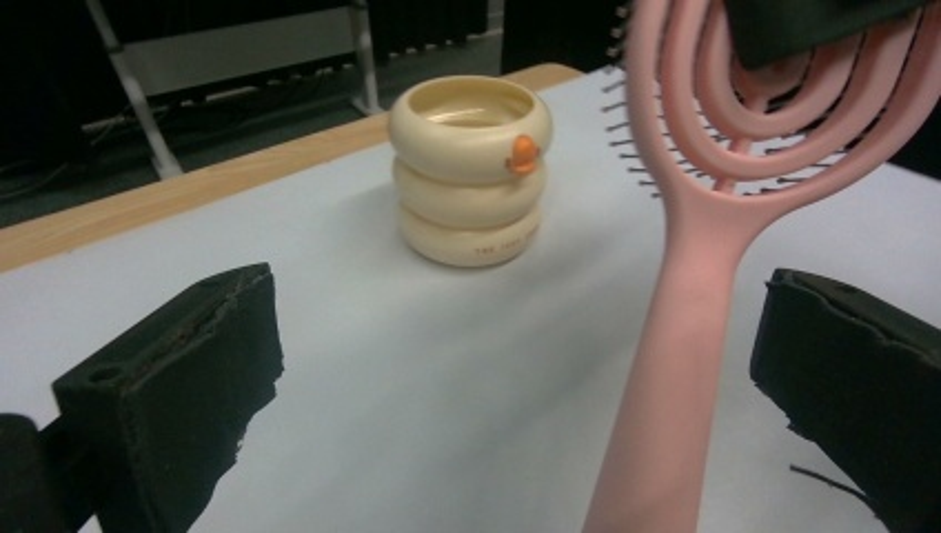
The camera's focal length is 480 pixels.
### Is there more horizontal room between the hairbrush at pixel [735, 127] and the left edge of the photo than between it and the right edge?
Yes

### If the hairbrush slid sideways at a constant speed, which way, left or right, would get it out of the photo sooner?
Right

